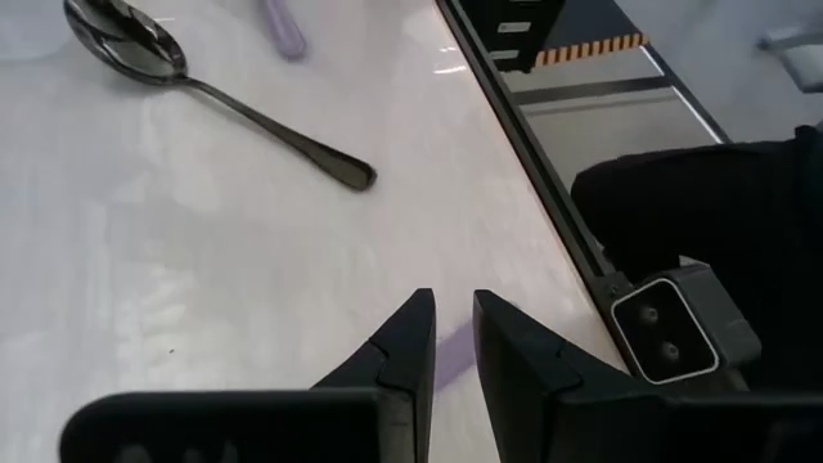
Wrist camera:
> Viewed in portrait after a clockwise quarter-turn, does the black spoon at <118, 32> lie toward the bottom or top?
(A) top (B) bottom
(A) top
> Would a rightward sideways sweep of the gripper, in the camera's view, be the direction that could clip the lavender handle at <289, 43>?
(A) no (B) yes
(A) no
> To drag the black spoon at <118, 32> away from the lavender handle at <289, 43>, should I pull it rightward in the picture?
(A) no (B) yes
(A) no
